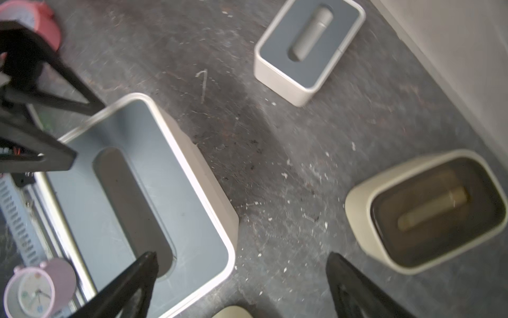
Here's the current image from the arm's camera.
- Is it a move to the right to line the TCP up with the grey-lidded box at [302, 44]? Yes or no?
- yes
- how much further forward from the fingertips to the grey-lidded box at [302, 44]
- 11.8 inches
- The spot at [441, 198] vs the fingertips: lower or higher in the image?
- higher
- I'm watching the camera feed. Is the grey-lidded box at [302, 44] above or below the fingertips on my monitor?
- above
